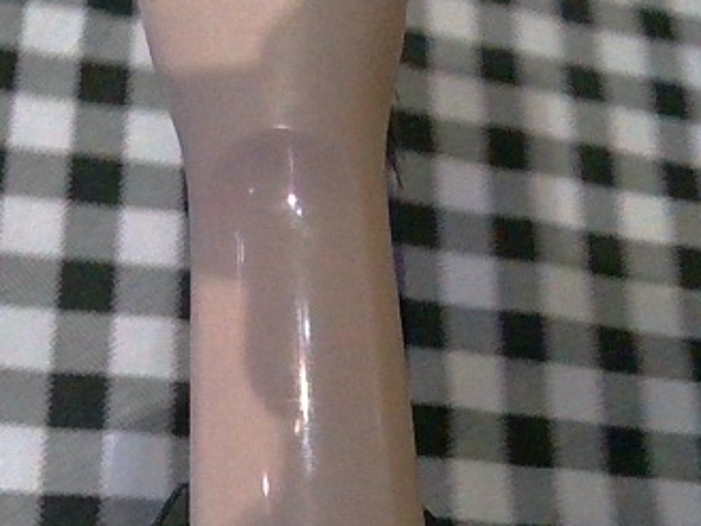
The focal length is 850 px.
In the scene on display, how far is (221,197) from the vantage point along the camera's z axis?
9.1 cm

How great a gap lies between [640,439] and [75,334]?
0.116 meters

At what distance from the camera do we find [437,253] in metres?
0.182

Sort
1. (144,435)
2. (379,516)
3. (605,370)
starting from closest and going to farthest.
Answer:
(379,516), (144,435), (605,370)

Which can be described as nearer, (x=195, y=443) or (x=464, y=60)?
(x=195, y=443)

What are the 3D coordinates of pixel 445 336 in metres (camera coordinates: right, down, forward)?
(0.019, 0.015, 0.176)

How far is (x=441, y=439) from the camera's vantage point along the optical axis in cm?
16.6

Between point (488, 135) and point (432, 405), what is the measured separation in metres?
0.061

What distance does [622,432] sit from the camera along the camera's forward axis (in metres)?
0.182

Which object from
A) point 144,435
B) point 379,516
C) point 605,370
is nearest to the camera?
point 379,516

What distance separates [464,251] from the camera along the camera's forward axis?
184 millimetres

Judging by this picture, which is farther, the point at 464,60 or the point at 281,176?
the point at 464,60

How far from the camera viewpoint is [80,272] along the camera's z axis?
0.157m

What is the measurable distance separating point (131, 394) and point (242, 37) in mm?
80

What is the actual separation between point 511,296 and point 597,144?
1.62 inches

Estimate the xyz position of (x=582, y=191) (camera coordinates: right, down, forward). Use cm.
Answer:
(4.9, -1.5, 19.5)

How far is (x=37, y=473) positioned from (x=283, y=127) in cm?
8.6

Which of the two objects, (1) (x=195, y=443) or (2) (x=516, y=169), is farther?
(2) (x=516, y=169)

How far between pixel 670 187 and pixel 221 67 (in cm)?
13.4

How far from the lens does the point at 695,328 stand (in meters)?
0.194

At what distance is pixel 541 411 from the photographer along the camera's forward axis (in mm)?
177

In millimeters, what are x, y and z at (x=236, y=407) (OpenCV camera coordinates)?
(-11, 14, 82)

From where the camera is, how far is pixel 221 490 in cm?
7.9
